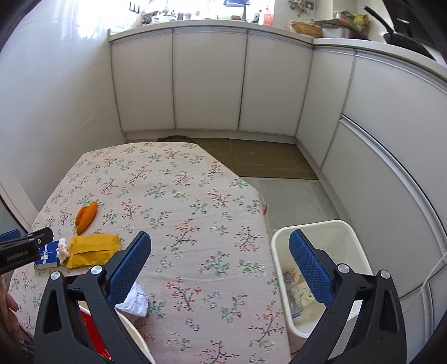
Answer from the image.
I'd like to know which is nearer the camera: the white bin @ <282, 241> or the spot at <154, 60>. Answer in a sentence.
When the white bin @ <282, 241> and the spot at <154, 60> are compared by distance to the camera, the closer is the white bin @ <282, 241>.
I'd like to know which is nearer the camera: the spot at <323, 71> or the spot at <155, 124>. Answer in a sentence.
When the spot at <323, 71> and the spot at <155, 124> are compared by distance to the camera, the closer is the spot at <323, 71>.
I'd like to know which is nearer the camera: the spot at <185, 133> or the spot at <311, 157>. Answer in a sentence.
When the spot at <185, 133> and the spot at <311, 157> are compared by distance to the camera, the closer is the spot at <311, 157>.
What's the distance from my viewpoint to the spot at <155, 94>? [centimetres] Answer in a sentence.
Looking through the camera, the spot at <155, 94> is about 87.2 centimetres away.
